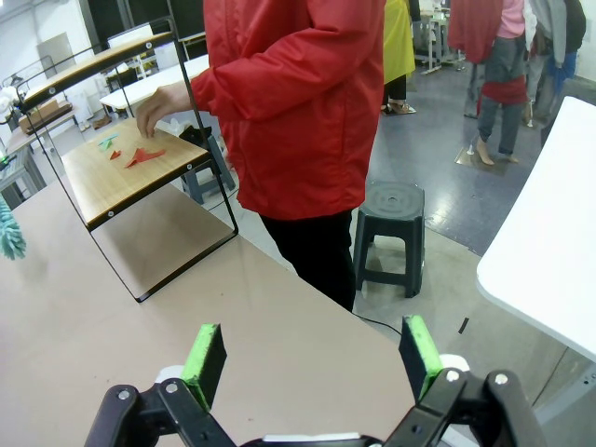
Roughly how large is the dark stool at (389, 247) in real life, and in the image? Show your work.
Physical size ≈ 43.2 cm
Edges: (386, 283), (395, 183)
Apparent size = √((395 − 386)² + (283 − 183)²) = 100 px
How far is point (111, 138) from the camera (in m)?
0.62
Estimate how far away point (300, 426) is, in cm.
31.6
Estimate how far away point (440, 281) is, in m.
1.42
